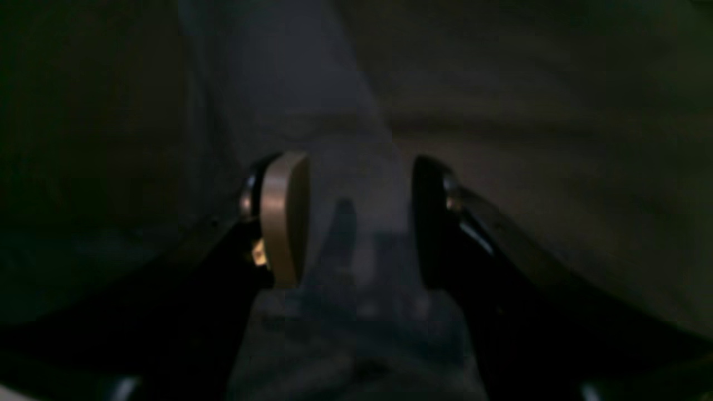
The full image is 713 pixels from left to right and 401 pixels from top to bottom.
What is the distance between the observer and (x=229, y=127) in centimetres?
21.7

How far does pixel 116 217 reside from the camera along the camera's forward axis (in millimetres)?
227

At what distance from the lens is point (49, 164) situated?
22.9 centimetres

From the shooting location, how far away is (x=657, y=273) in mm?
203

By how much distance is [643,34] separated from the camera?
0.198 meters

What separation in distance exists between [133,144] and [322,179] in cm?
14.3

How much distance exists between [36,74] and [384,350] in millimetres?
331

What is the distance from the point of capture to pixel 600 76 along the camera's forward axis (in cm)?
20.0

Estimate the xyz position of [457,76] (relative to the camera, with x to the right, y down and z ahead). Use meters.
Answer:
(0.068, -0.084, 0.206)

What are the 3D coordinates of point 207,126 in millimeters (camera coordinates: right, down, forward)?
(-107, -53, 218)

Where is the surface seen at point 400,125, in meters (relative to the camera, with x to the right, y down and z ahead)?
(0.030, -0.052, 0.210)

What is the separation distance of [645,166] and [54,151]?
42.3 centimetres

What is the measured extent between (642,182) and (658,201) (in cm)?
1.7

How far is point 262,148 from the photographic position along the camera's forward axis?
0.709 feet

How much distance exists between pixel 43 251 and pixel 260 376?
193mm

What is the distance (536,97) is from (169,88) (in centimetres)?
25.6

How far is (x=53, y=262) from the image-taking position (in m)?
0.231

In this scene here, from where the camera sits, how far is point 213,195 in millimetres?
218
